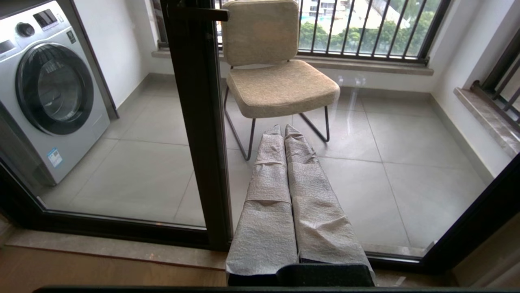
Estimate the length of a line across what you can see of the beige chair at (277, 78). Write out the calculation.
Physical span ≈ 65.5 cm
Opposite edges: (227, 80), (329, 77)
Span in the image = √((329 − 227)² + (80 − 77)²) = 102 px
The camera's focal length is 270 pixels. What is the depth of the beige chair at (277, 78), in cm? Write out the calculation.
Distance = focal length × physical span ÷ span in the image = 270 × 65.5 ÷ 102 = 173.4 cm
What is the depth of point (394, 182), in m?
1.599
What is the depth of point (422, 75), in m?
2.124
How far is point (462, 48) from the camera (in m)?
1.879
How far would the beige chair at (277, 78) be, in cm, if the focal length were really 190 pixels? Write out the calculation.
Distance = focal length × physical span ÷ span in the image = 190 × 65.5 ÷ 102 = 122.0 cm
